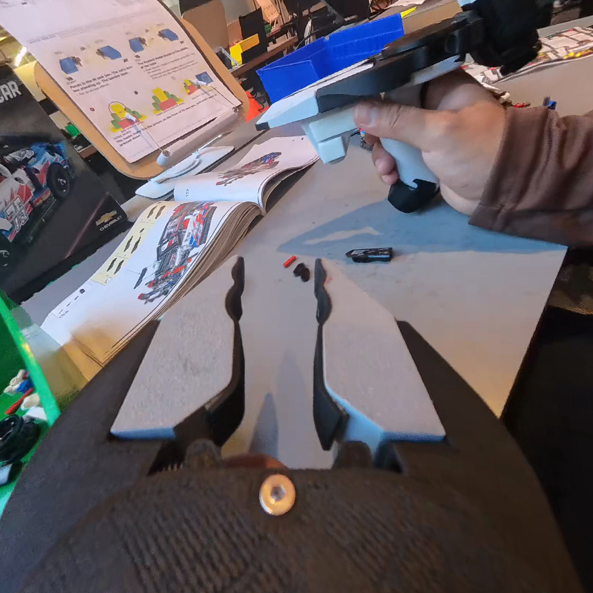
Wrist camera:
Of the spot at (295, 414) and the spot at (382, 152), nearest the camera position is the spot at (295, 414).
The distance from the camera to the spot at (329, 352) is 3 inches.
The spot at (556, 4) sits 22 inches from the camera.
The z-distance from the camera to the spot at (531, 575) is 2 inches.
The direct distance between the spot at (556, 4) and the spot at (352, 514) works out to 36 inches.
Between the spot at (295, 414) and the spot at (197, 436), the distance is 5 inches.
